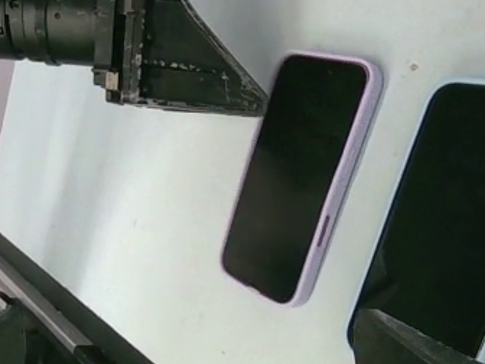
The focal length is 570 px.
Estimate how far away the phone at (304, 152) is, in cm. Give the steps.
Actual size ~ 14.9 cm
Endpoints: (258, 293), (336, 57)
Size in the image = sqrt((336 - 258)**2 + (293 - 57)**2) = 249 px
Distance from the camera = focal length * actual size / size in the image = 570 * 14.9 / 249 = 34.1 cm
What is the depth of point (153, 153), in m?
0.475
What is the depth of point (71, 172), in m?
0.590
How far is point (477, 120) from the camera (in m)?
0.259
